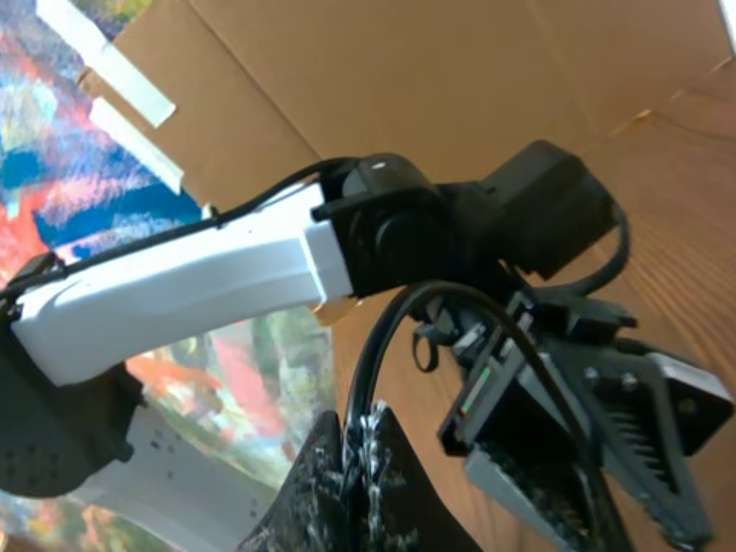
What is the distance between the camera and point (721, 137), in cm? Roughly 68.7 cm.
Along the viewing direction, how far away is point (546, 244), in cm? Roughly 27.8 cm.
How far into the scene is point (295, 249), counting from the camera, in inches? Roughly 9.8 in.
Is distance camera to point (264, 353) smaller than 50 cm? No.
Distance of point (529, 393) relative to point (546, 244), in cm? Roughly 9.9 cm.
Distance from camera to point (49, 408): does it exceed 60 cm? No.
